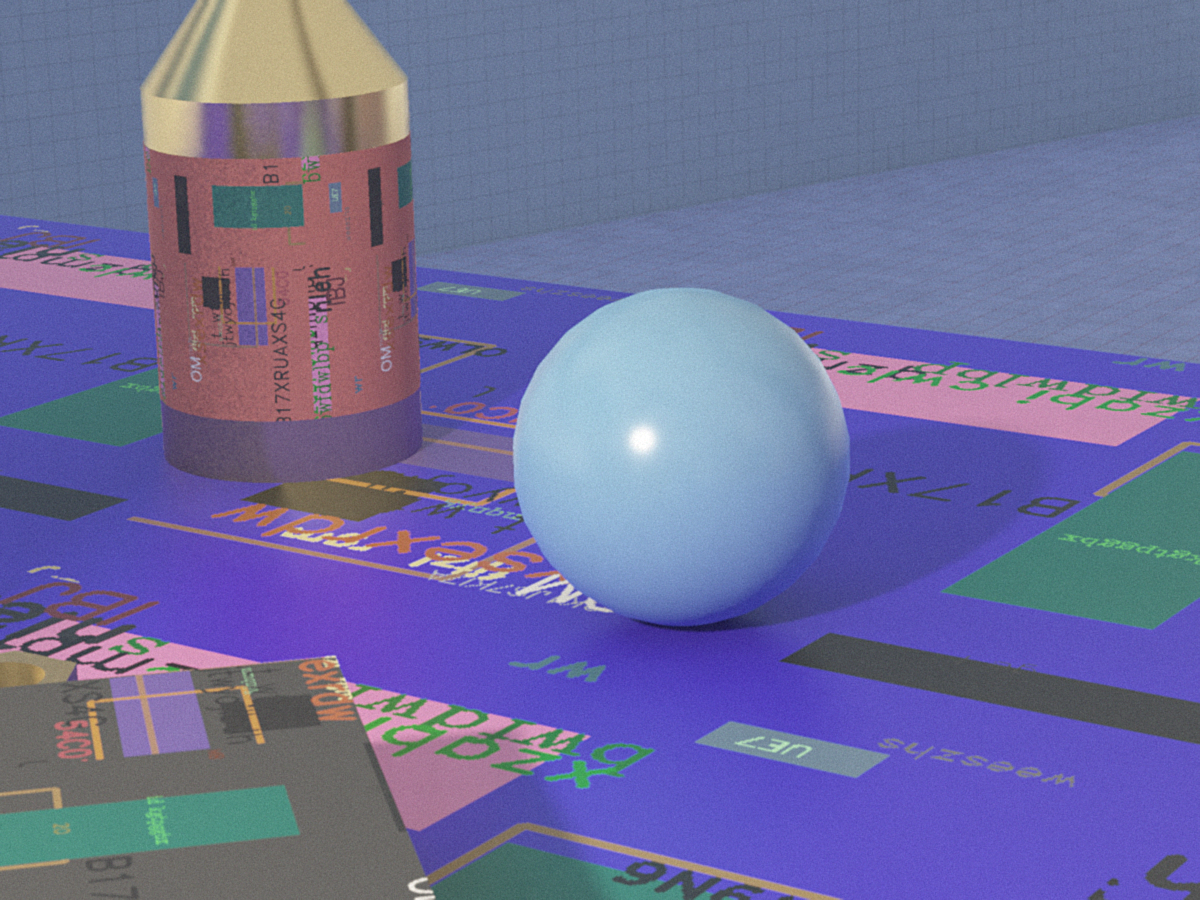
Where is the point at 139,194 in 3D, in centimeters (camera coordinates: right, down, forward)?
(-58.1, -32.2, 380.1)

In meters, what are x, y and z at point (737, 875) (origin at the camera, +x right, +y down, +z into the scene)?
(0.022, 0.068, 0.482)

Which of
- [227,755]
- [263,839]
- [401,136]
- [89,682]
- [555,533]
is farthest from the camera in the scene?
[401,136]

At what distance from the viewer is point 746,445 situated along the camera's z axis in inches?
22.25

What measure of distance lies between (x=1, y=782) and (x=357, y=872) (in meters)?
0.066

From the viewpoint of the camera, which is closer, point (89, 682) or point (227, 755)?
point (227, 755)

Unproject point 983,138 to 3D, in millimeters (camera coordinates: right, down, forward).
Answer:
(603, -489, 4734)

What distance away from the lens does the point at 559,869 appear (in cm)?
48.6

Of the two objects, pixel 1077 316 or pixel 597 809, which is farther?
pixel 1077 316

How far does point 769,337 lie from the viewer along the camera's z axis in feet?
1.899

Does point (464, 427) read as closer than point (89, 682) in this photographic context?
No

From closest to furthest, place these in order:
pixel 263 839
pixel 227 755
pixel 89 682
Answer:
1. pixel 263 839
2. pixel 227 755
3. pixel 89 682

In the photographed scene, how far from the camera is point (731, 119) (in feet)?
14.425

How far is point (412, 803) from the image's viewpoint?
51.4 cm

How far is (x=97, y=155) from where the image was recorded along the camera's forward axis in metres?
3.752

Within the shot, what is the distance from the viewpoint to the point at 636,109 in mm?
4281

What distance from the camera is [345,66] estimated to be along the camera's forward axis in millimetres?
692

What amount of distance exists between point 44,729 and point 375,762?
5.5 cm

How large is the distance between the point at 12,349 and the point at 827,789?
39.4cm

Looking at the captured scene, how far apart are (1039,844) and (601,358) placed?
13.6 cm

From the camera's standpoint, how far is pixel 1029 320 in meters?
3.642

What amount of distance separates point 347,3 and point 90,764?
0.299 metres

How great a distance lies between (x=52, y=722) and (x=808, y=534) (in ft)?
0.559
